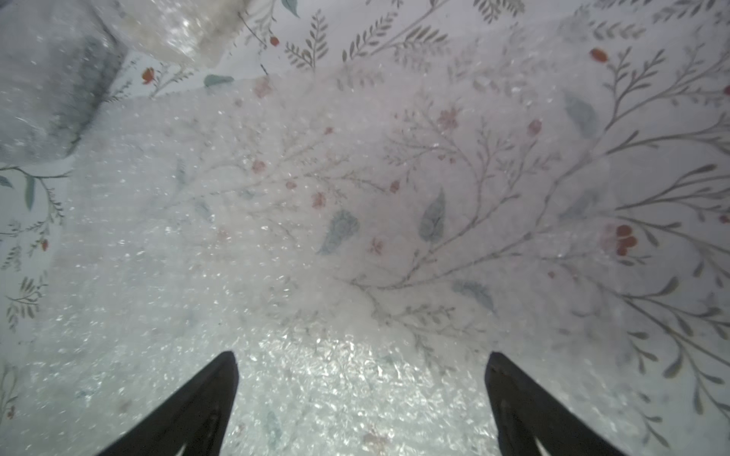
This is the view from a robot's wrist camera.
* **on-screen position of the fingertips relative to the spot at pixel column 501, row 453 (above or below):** Above.
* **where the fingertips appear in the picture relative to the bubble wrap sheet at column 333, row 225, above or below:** Below.
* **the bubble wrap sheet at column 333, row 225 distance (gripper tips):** 9.2 cm.
